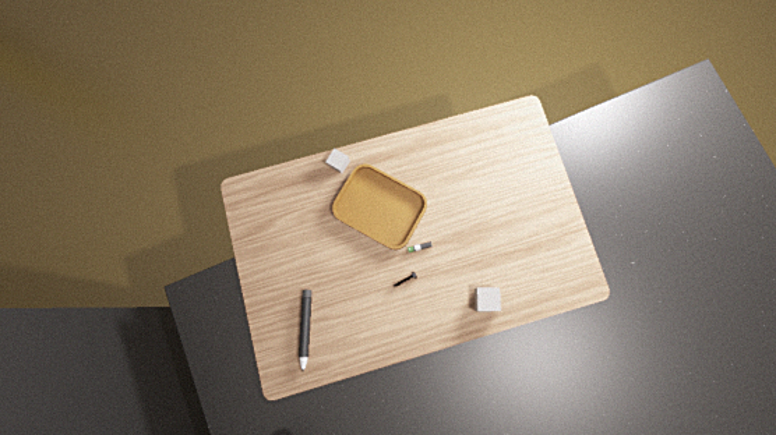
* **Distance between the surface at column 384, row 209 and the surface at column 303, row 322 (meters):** 0.24
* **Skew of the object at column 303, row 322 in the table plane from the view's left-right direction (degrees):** 89
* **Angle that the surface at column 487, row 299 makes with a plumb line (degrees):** 90
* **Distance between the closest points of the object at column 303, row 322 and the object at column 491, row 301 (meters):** 0.28
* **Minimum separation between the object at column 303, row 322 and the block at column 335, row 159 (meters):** 0.22
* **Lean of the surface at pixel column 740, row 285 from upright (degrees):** 90
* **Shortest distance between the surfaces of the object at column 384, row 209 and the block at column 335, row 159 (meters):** 0.02
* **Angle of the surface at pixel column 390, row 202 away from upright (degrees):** 90
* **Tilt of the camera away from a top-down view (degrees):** 11
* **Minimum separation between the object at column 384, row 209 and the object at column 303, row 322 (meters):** 0.13
